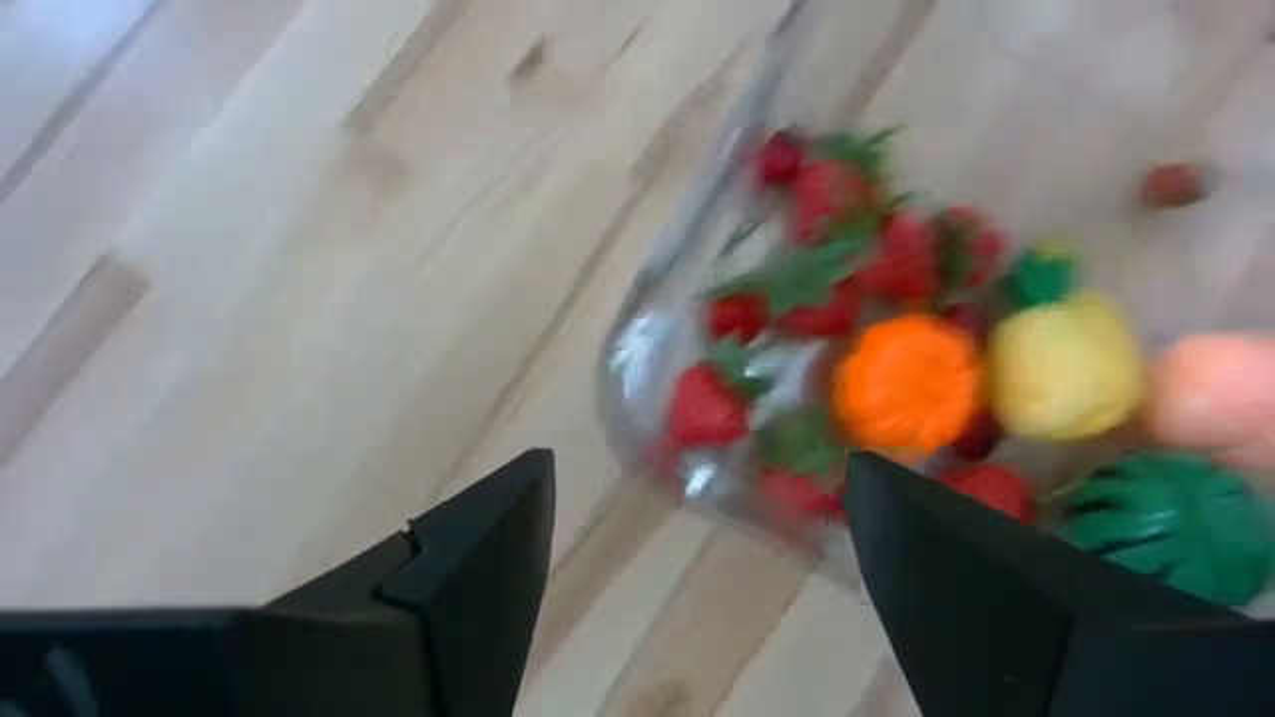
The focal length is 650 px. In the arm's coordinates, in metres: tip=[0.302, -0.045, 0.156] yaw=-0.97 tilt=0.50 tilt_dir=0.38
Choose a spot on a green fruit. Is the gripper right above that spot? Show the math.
Green fruit: at (1166, 514)
Going straight down, the gripper lands at: (624, 464)
Offset right in the picture ≈ 0.176 m
Offset up in the picture ≈ -0.016 m
Picture right, in the arm's axes = (cos(yaw), sin(yaw)) = (cos(-0.97), sin(-0.97)) = (0.565, -0.825)
Picture up, in the arm's axes = (-sin(yaw), cos(yaw)) = (0.825, 0.565)
Move = offset right · picture right + offset up · picture up = 0.176 · (0.565, -0.825) + (-0.016) · (0.825, 0.565) = (0.086, -0.154) m
New position = tip + move = (0.302, -0.045) + (0.086, -0.154) = (0.388, -0.199) m
Length of the move = √(0.086² + (-0.154)²) = 0.176 m
Lined up (within 0.02 m)? 0.176 ≥ 0.02, so no
